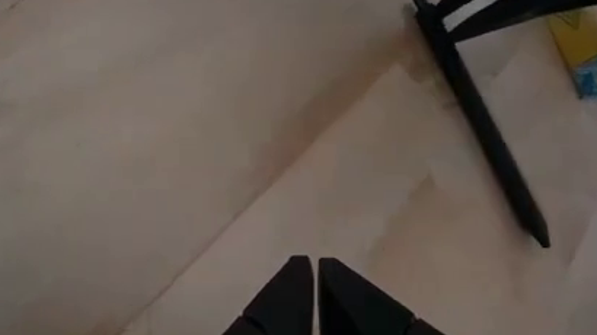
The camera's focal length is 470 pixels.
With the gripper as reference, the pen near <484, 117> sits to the right.
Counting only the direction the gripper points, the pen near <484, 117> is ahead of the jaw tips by 14.5 cm.
